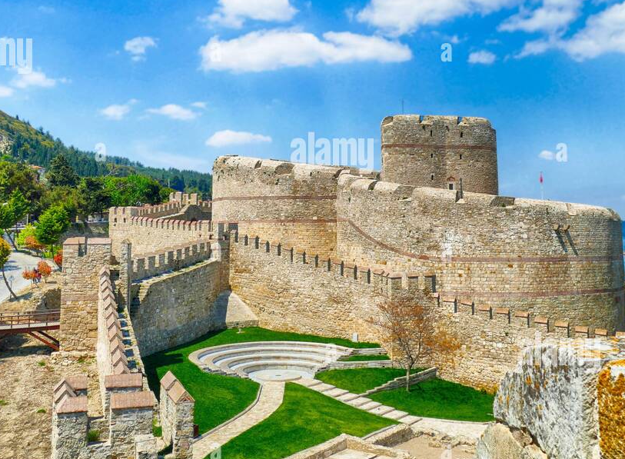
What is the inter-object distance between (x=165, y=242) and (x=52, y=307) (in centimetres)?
718

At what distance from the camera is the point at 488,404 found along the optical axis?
66.3ft

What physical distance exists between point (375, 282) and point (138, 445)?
15.5 m

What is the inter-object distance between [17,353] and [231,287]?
9.39 m

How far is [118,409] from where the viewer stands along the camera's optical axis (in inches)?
399

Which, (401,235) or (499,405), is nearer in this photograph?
(499,405)

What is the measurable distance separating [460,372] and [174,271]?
1270 centimetres

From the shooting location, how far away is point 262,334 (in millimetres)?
26437

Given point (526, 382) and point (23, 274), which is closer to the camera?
point (526, 382)

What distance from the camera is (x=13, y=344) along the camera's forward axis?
25.3m

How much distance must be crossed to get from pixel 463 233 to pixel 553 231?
11.2 ft

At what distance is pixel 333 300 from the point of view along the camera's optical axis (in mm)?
26026

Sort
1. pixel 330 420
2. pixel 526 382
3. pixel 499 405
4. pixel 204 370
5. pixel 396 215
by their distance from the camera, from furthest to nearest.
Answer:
pixel 396 215, pixel 204 370, pixel 330 420, pixel 499 405, pixel 526 382

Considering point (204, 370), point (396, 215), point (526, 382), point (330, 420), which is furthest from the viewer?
point (396, 215)

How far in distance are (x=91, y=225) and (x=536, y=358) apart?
74.4 m

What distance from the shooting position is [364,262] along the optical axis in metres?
27.2

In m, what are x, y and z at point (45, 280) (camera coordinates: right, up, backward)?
(-16.53, -3.10, -36.48)

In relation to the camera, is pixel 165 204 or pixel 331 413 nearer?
pixel 331 413

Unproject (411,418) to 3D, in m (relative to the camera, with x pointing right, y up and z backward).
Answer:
(3.25, -6.14, -19.04)

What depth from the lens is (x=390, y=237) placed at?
25687 mm

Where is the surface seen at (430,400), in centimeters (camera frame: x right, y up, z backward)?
(423, -607, -2071)

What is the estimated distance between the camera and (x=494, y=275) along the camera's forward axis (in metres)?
22.7

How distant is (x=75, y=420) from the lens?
1010 centimetres
